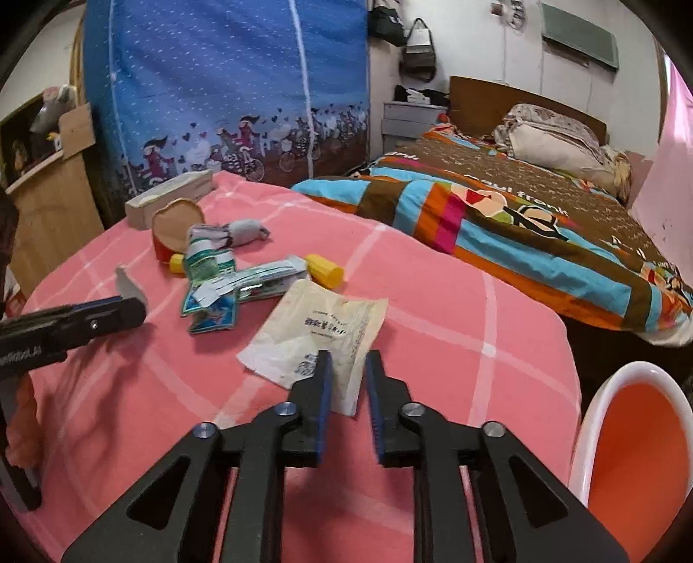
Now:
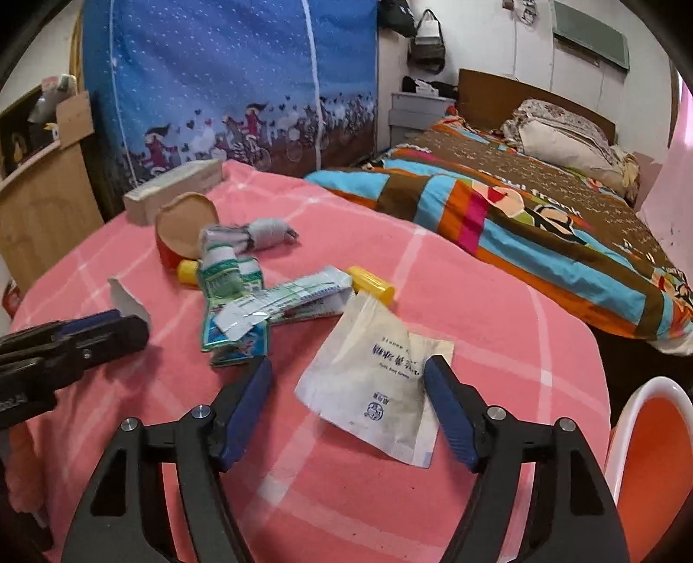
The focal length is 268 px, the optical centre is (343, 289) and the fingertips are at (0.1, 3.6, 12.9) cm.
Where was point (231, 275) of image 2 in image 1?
[208, 261]
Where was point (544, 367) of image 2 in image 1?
[487, 341]
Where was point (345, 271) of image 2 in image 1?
[303, 258]
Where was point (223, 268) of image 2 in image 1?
[202, 256]
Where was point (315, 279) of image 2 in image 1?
[276, 264]
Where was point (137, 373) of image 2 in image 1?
[133, 345]
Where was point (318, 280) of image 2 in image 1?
[279, 264]
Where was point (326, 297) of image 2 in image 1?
[285, 278]
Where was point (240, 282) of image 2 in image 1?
[216, 267]
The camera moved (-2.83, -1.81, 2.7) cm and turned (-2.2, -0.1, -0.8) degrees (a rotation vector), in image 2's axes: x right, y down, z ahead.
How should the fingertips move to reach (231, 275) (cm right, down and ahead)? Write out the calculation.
Same point in image 1: (208, 261)
Lens distortion: too large to triangulate
Depth ≈ 12.9 cm
Right of the camera ≈ -5.8 cm
Down from the camera ≈ -0.7 cm
Offset = (right, down, depth) − fingertips = (-5.8, -0.7, 12.9) − (0.1, 3.6, 12.9) = (-5.9, -4.3, 0.0) cm
Would closing now pinch that exact spot? no
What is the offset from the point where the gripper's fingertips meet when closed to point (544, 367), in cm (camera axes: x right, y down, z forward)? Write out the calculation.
Same point in image 1: (487, 341)
Lens distortion: too large to triangulate
Depth ≈ 11.7 cm
Right of the camera ≈ 11.6 cm
Down from the camera ≈ 4.5 cm
Offset = (right, down, depth) − fingertips = (11.6, 4.5, 11.7) − (0.1, 3.6, 12.9) = (11.5, 0.9, -1.2) cm
Would closing now pinch that exact spot? no
